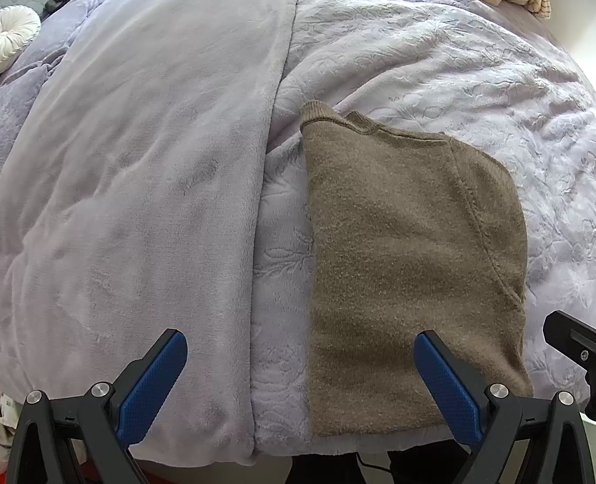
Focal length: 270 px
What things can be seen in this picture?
A folded brown sweater, pale blankets, and black gripper arms with blue pads.
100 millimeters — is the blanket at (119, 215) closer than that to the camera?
No
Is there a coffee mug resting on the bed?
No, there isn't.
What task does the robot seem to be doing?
It seems to be folding a piece of clothing on a bed.
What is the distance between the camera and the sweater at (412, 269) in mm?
It's roughly 193 millimeters from the lens.
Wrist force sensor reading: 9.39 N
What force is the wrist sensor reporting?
The wrist sensor is reporting a force of 9.39 N.
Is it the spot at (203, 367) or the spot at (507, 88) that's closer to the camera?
Closer: the spot at (203, 367)
